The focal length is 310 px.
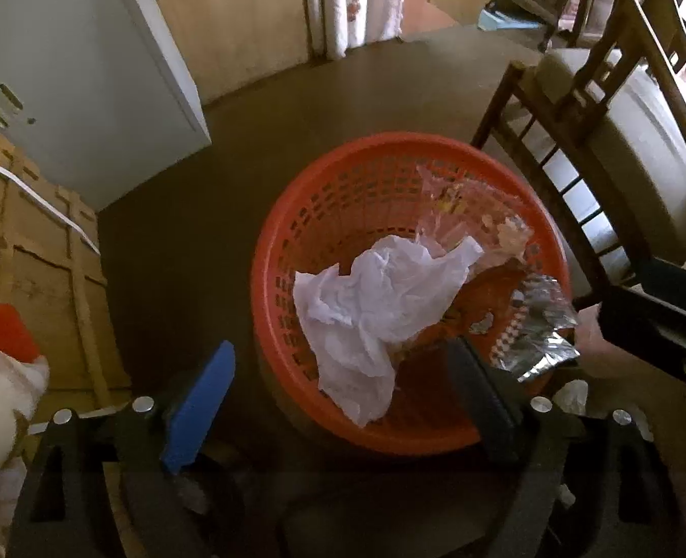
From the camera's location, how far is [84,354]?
52.4 cm

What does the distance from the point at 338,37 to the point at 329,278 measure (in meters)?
1.274

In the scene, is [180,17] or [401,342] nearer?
[401,342]

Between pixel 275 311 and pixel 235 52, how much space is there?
1.203 meters

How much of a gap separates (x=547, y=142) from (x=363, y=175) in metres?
0.900

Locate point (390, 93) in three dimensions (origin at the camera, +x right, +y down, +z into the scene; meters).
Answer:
(0.172, -0.665, 0.976)

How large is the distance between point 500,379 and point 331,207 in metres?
0.170

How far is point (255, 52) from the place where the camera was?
95.9cm

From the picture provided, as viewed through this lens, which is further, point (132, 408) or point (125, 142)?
point (125, 142)

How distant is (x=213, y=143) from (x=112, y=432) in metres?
1.001

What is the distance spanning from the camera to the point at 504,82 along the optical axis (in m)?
0.437

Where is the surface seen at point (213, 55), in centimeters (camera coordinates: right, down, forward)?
(-49.2, -82.5, 88.0)

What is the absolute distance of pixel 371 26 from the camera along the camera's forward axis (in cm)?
107.1

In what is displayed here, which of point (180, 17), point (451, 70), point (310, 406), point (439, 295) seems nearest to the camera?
point (310, 406)

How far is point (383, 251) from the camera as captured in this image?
0.196 meters

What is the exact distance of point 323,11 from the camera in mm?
891

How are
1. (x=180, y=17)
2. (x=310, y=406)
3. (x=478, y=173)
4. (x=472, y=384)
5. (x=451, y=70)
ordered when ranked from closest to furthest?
(x=472, y=384) → (x=310, y=406) → (x=478, y=173) → (x=180, y=17) → (x=451, y=70)

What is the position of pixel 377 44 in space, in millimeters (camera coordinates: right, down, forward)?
(154, -1039, 1104)

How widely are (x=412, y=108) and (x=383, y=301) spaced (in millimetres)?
992

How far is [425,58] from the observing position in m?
1.047

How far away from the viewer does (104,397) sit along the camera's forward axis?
0.521 meters

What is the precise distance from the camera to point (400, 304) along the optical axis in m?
0.185

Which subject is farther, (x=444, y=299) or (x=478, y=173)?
(x=478, y=173)
